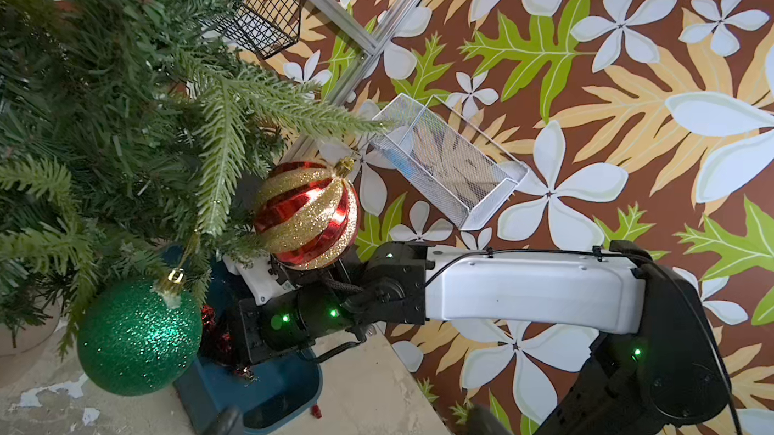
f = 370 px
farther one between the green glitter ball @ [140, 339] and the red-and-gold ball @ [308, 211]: the red-and-gold ball
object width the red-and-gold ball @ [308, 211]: 7.0 cm
